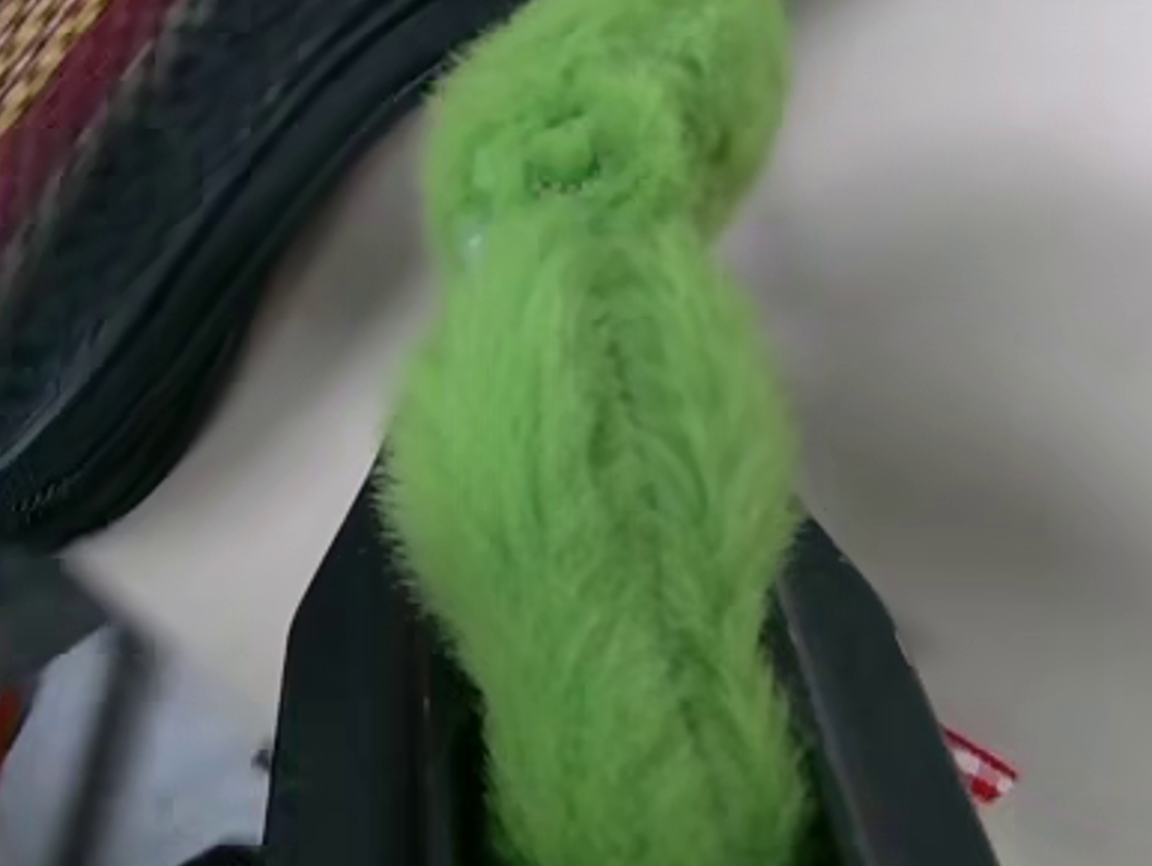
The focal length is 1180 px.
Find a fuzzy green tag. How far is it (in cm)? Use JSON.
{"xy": [604, 422], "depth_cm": 5.9}
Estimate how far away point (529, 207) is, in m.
0.066
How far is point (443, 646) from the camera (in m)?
0.063
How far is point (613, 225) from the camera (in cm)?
6.5
